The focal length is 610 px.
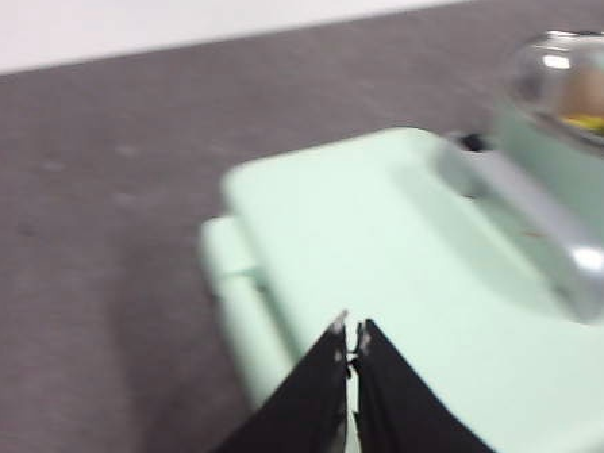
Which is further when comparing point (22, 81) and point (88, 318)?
point (22, 81)

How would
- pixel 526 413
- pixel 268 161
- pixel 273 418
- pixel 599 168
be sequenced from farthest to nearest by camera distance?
pixel 268 161 > pixel 599 168 > pixel 526 413 > pixel 273 418

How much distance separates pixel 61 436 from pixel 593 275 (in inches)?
11.99

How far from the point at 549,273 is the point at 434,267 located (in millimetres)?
61

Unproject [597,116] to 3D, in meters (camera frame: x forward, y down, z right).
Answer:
(0.399, -0.074, 0.200)

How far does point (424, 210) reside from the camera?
0.375 meters

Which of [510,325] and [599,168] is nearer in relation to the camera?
[510,325]

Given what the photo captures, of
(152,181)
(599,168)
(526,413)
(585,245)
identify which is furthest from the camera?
(152,181)

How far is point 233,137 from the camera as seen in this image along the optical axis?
59.4 centimetres

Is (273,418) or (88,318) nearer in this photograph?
(273,418)

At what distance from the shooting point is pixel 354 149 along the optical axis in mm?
428

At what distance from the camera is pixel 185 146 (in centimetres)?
58.1

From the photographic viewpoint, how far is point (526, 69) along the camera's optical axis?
40.9 cm

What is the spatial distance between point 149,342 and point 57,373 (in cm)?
5.6

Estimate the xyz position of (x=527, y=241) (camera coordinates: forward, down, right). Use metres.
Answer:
(0.328, 0.008, 0.123)

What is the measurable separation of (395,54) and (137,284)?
429 mm

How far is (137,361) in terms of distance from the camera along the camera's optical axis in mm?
406

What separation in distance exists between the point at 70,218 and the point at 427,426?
472 millimetres

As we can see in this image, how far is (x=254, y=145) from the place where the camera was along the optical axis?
1.910ft

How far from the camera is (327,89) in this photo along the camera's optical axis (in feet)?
2.167

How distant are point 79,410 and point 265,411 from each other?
32.9 centimetres

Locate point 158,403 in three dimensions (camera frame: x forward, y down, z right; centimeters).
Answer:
(38.4, 10.6, -8.5)

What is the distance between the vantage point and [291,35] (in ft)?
2.489
